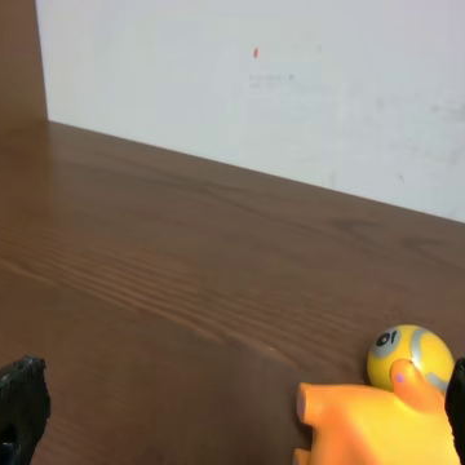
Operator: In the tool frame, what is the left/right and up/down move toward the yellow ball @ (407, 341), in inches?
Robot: Right: 4.4 in, down: 4.6 in.
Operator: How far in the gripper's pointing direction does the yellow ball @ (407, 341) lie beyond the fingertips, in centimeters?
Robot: Approx. 15.0 cm.
